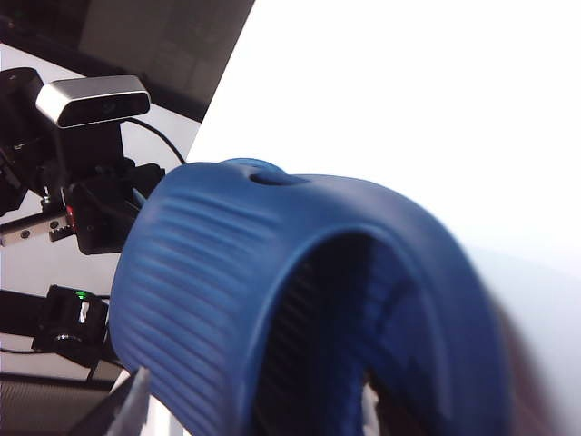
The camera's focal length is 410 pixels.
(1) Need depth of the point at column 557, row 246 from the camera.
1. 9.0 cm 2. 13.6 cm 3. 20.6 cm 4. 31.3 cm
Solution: 2
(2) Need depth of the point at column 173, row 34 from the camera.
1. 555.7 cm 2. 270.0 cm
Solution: 2
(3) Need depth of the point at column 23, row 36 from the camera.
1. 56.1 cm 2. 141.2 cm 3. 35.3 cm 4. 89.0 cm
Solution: 4
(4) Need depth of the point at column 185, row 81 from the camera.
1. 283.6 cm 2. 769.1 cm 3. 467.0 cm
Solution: 1
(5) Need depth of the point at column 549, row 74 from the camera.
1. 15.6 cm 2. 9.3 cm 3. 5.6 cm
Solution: 1
